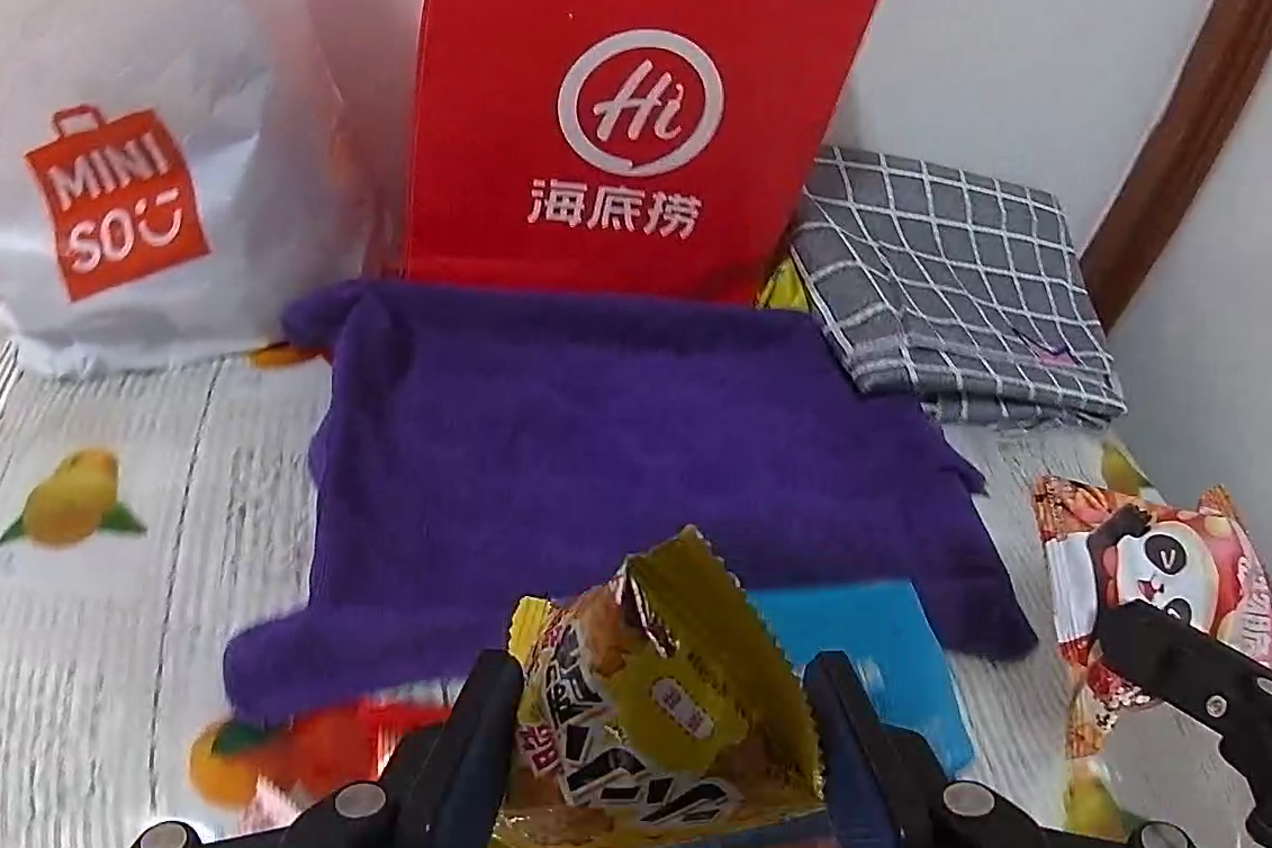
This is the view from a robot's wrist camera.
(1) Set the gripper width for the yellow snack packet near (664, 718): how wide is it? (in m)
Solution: My estimate is 0.044 metres.
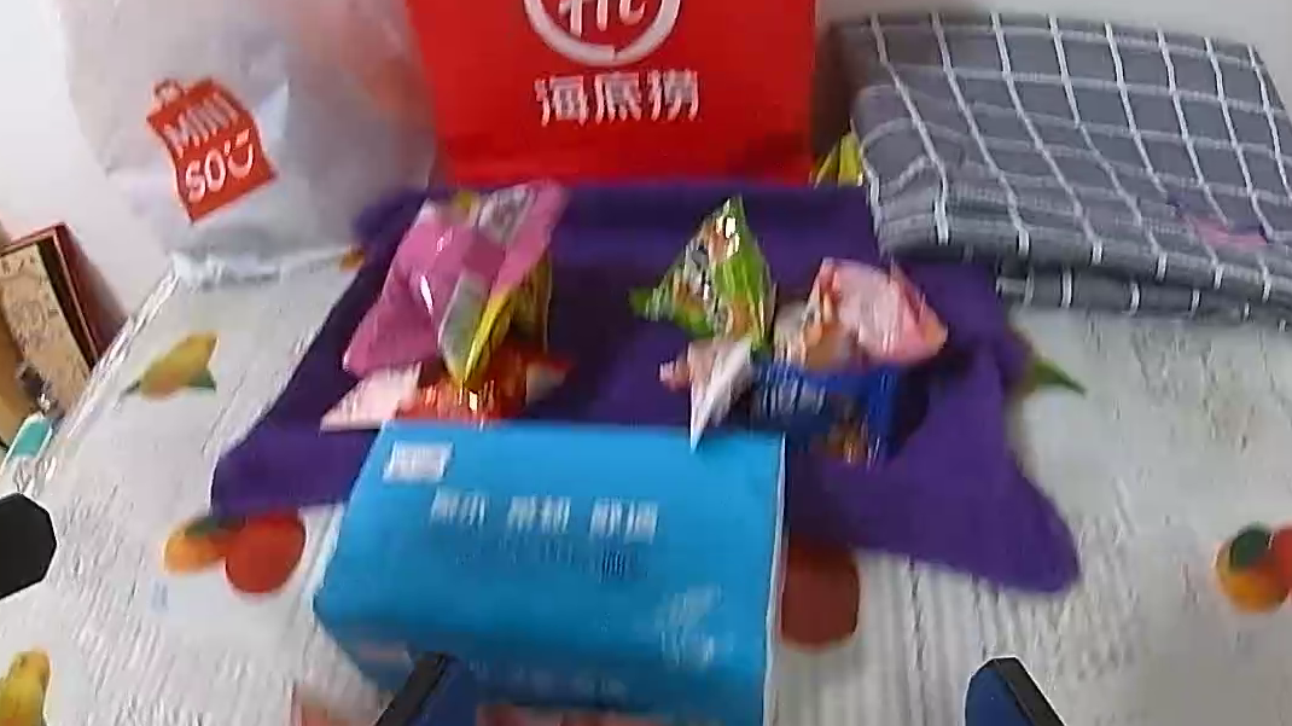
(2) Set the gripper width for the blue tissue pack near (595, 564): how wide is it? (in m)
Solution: My estimate is 0.096 metres.
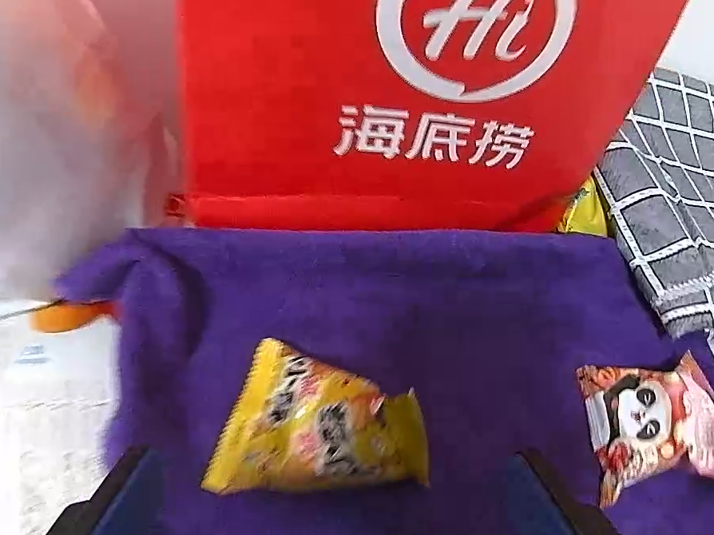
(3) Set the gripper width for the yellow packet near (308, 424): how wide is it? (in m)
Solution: My estimate is 0.052 metres.
